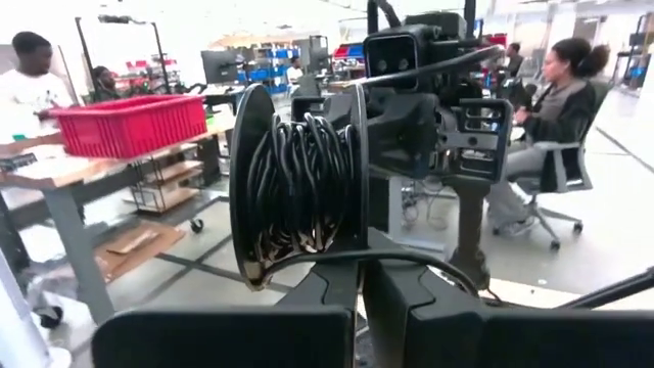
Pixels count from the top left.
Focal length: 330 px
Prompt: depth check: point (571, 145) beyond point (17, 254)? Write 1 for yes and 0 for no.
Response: 1

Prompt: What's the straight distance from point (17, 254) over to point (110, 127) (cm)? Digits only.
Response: 92

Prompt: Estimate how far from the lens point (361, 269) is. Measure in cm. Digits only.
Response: 8

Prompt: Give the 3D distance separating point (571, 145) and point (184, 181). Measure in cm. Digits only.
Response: 275

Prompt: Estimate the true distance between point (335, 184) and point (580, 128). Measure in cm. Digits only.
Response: 262

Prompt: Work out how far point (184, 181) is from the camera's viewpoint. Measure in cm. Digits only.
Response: 256

